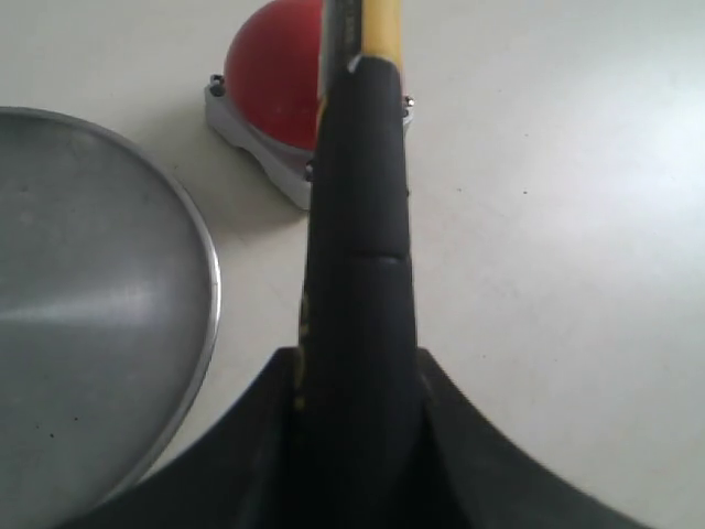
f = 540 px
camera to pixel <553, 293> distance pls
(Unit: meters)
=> That's 0.289 m.
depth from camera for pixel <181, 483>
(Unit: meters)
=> 0.067 m, roughly.
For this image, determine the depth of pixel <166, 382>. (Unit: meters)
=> I'd estimate 0.228 m.
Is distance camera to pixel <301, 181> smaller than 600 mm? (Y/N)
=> Y
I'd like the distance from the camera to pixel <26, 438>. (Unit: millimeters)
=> I'd estimate 217 mm.
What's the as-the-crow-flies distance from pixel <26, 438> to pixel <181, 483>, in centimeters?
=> I'd say 19.1 cm.
